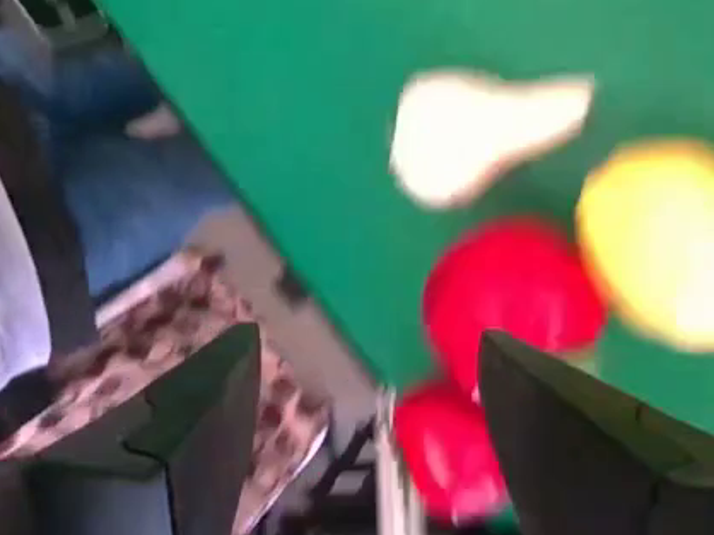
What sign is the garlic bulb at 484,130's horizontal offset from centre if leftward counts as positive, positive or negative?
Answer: negative
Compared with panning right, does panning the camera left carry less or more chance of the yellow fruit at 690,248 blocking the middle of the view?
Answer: less
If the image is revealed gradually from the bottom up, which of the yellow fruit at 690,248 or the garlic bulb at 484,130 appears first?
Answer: the yellow fruit
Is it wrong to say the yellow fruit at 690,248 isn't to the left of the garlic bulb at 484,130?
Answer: no
